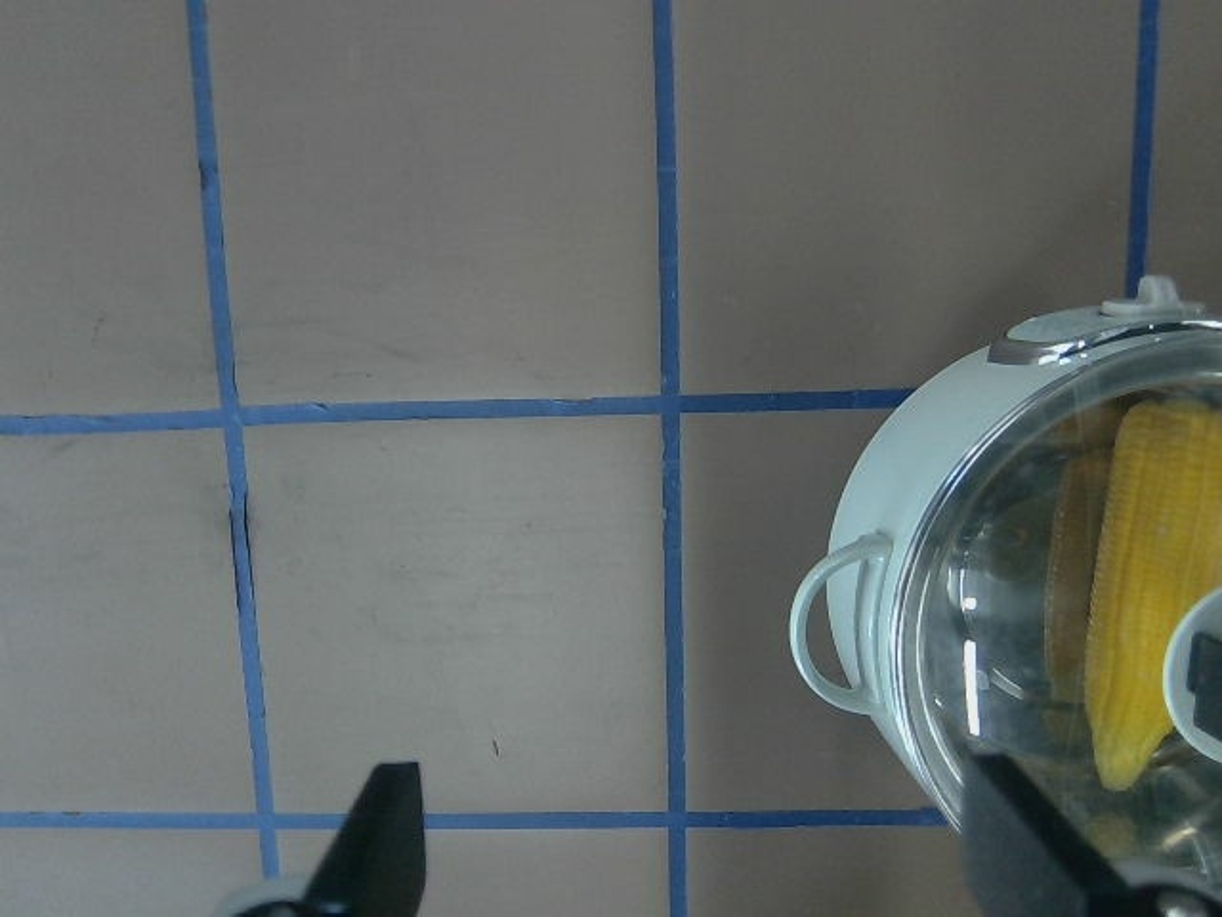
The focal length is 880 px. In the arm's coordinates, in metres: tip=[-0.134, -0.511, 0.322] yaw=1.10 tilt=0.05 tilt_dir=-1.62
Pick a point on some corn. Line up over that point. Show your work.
Corn: pixel (1159, 539)
Spot straight below the gripper: (668, 491)
Error right in the image ≈ 0.212 m
Error up in the image ≈ -0.006 m
Image right, in the arm's axes = (cos(yaw), sin(yaw)) = (cos(1.10), sin(1.10)) = (0.454, 0.891)
Image up, in the arm's axes = (-sin(yaw), cos(yaw)) = (-0.891, 0.454)
Move = error right * image right + error up * image up = 0.212 * (0.454, 0.891) + (-0.006) * (-0.891, 0.454) = (0.102, 0.186) m
Target = tip + move = (-0.134, -0.511) + (0.102, 0.186) = (-0.032, -0.325) m
Length of the move = sqrt(0.102^2 + 0.186^2) = 0.212 m
Lined up to begin with (within 0.02 m)? 0.212 >= 0.02, so no
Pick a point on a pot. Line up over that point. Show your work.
Pot: pixel (944, 482)
Spot straight below the gripper: (668, 491)
Error right in the image ≈ 0.105 m
Error up in the image ≈ 0.025 m
Image right, in the arm's axes = (cos(yaw), sin(yaw)) = (cos(1.10), sin(1.10)) = (0.454, 0.891)
Image up, in the arm's axes = (-sin(yaw), cos(yaw)) = (-0.891, 0.454)
Move = error right * image right + error up * image up = 0.105 * (0.454, 0.891) + 0.025 * (-0.891, 0.454) = (0.025, 0.105) m
Target = tip + move = (-0.134, -0.511) + (0.025, 0.105) = (-0.109, -0.406) m
Length of the move = sqrt(0.025^2 + 0.105^2) = 0.108 m
Lined up to begin with (within 0.02 m)? 0.108 >= 0.02, so no
